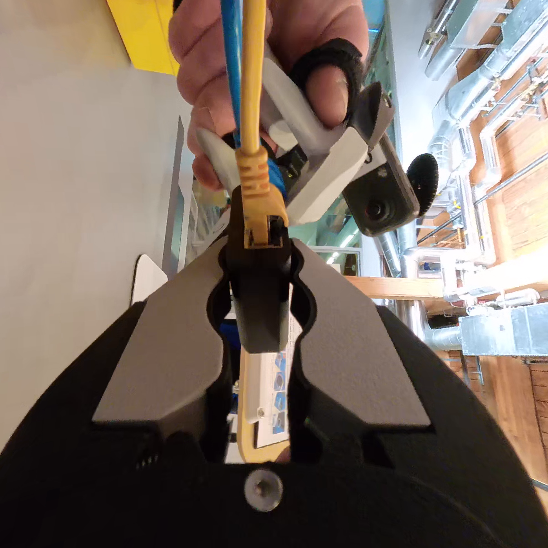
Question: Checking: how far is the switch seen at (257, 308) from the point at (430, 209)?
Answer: 4.445 m

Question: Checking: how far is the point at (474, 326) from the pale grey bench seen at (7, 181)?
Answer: 2.965 m

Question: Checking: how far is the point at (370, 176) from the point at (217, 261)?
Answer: 0.163 m

